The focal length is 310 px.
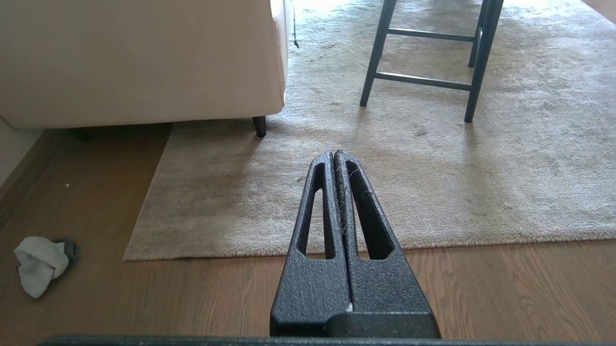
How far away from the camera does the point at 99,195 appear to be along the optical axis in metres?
0.969

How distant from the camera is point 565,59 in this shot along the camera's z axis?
128.6cm

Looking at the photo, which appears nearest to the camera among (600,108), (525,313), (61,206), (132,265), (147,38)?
(525,313)

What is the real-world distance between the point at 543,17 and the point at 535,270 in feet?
4.649

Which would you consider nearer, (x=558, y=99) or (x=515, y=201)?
(x=515, y=201)

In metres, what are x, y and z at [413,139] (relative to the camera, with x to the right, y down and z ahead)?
(0.351, -0.126, 1.037)

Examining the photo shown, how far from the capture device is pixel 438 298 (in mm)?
713

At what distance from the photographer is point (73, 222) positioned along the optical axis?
0.912m

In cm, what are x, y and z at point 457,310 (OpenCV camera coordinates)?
(33.6, 30.3, 69.5)

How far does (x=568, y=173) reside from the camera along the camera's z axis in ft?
3.012

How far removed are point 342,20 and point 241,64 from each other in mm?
1017

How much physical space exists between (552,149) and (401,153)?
0.481m

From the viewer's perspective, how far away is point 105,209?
933 mm

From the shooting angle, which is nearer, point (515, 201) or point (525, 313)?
point (525, 313)

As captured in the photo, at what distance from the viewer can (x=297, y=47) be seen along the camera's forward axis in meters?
1.452

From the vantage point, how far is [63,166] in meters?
1.057

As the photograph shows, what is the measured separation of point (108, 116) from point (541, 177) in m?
1.309

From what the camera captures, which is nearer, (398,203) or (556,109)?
(398,203)

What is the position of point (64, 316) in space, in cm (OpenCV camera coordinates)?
(-58.5, 33.6, 74.0)

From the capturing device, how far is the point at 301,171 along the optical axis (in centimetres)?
96.6

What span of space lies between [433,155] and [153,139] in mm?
973

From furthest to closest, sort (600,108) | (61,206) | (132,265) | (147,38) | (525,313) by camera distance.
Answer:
(600,108)
(61,206)
(132,265)
(147,38)
(525,313)

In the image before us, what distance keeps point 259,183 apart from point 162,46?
44.5 centimetres
